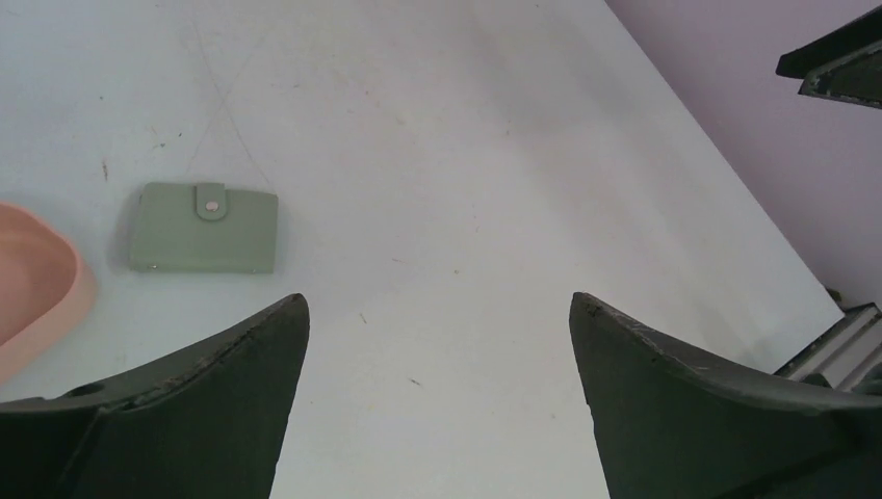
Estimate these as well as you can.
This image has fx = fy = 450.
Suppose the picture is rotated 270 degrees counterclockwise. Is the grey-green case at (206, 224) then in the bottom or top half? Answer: Top.
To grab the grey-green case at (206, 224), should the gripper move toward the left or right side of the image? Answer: Left.
